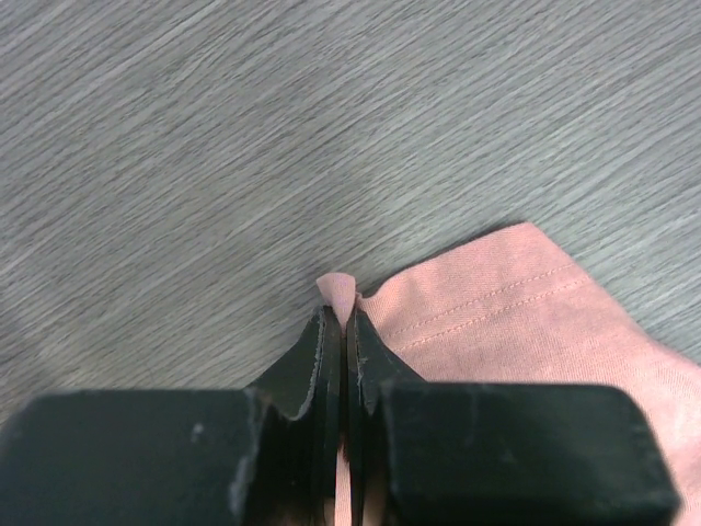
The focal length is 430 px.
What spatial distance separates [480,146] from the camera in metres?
0.15

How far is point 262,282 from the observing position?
156 millimetres

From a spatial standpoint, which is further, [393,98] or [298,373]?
[393,98]

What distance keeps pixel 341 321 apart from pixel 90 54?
0.429 ft

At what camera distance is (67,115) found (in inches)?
6.10

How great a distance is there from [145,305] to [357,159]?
9.5 cm

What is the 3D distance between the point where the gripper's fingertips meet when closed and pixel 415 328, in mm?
27

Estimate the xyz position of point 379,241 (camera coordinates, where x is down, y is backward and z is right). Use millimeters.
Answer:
(-8, -152, 10)

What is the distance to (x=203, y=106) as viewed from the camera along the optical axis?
0.15 meters

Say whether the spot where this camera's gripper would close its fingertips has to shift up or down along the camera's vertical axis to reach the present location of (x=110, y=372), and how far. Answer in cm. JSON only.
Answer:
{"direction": "down", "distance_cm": 2.3}

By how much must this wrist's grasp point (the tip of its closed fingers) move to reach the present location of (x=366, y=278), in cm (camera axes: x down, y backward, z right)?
(-1.3, -0.4, 0.9)

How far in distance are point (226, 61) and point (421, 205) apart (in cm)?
8.5

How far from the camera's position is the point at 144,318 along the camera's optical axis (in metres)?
0.16

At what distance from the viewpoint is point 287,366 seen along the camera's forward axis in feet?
0.30

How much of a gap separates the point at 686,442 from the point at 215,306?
0.563 feet

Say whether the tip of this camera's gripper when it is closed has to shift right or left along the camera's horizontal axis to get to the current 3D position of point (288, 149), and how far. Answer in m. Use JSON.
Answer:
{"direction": "left", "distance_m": 0.019}

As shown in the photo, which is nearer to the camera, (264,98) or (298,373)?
(298,373)

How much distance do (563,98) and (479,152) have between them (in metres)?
0.03

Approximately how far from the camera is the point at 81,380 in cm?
16.4

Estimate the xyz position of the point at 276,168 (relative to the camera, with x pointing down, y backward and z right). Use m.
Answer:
(-0.034, -0.152, -0.027)

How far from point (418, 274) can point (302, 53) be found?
0.284 feet

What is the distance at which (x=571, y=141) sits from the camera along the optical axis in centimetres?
14.5

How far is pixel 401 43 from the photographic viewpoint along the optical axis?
5.72 inches

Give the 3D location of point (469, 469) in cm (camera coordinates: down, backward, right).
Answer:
(1.5, -3.1, 0.8)

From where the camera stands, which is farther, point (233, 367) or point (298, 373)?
point (233, 367)
